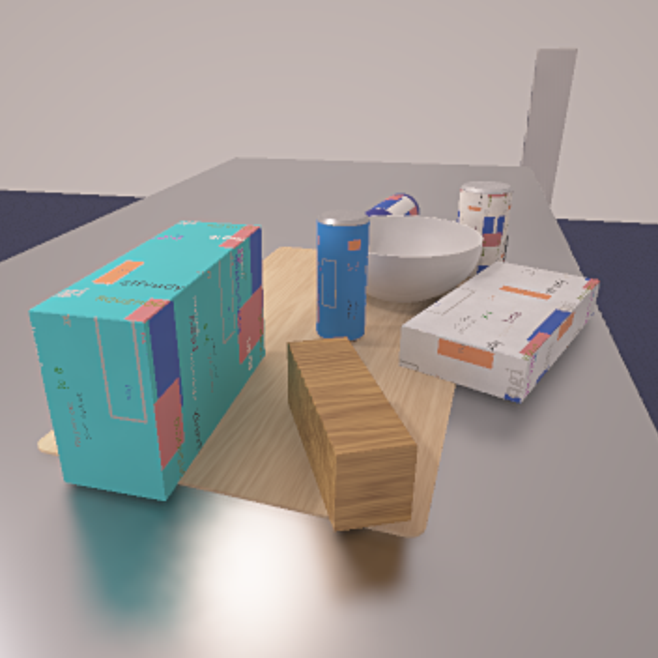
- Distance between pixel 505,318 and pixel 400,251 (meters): 0.281 metres
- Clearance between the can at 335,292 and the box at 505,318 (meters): 0.060 metres
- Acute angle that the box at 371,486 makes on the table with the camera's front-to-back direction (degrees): 15°
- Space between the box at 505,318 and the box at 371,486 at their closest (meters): 0.083 metres
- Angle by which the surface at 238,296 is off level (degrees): 90°
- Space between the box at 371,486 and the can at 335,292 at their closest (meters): 0.107 metres
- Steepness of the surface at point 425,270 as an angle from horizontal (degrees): 82°
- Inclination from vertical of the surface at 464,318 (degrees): 90°
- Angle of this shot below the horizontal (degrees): 24°
